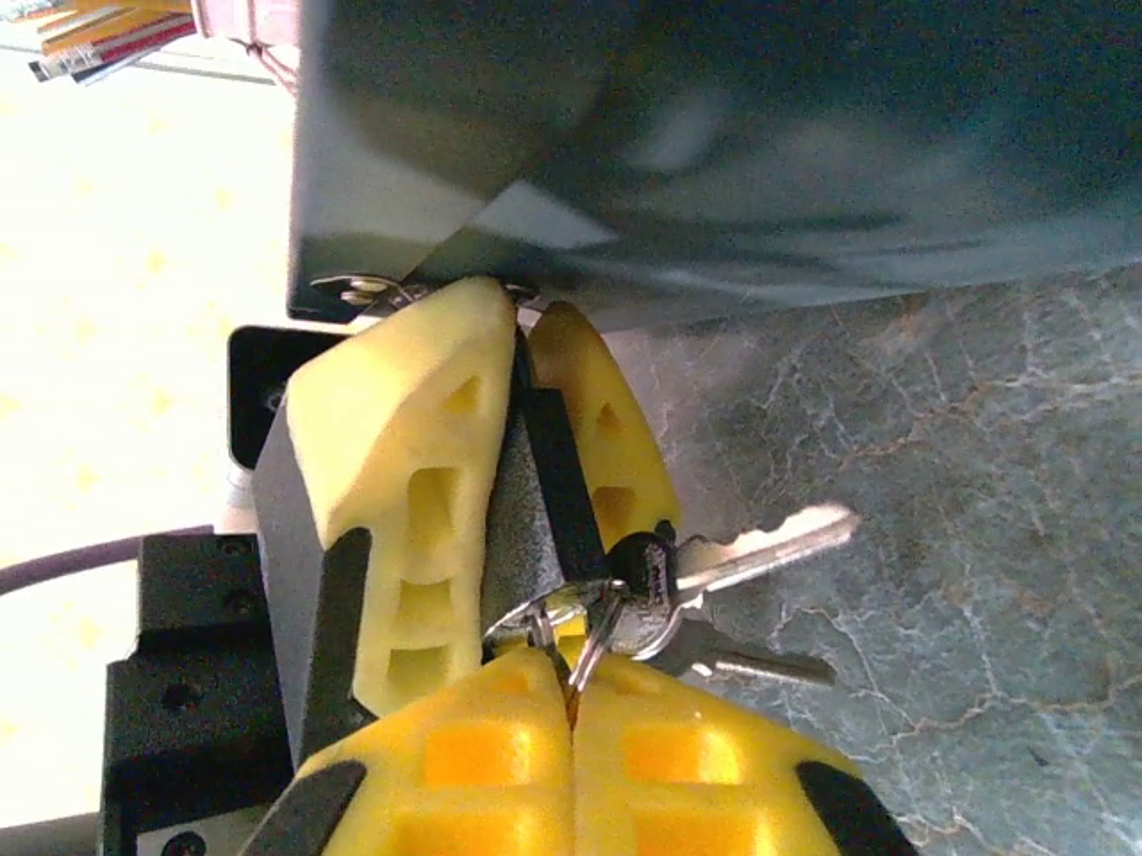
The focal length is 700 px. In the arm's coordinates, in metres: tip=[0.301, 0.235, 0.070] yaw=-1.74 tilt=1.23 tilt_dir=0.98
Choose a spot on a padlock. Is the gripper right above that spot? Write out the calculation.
Padlock: pixel (564, 491)
Where the gripper would land: (891, 630)
Gap right in the picture ≈ 0.002 m
Gap up in the picture ≈ 0.027 m
Picture right, in the arm's axes = (cos(yaw), sin(yaw)) = (cos(-1.74), sin(-1.74)) = (-0.168, -0.986)
Picture up, in the arm's axes = (-sin(yaw), cos(yaw)) = (0.986, -0.168)
Move = gap right × picture right + gap up × picture up = 0.002 × (-0.168, -0.986) + 0.027 × (0.986, -0.168) = (0.026, -0.007) m
Target = tip + move = (0.301, 0.235) + (0.026, -0.007) = (0.327, 0.228) m
Distance to move = √(0.026² + (-0.007)²) = 0.027 m
Lined up (within 0.02 m)? 0.027 ≥ 0.02, so no
